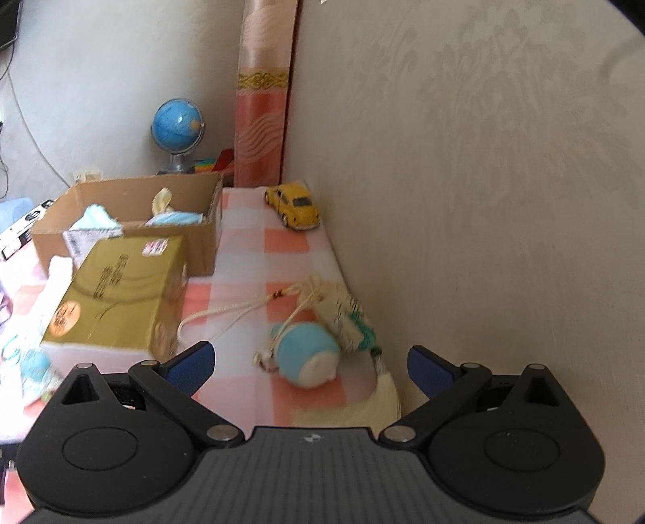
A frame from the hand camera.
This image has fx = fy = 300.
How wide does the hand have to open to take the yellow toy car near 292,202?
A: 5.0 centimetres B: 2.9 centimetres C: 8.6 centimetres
A
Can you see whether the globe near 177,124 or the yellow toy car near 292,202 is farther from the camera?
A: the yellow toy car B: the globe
B
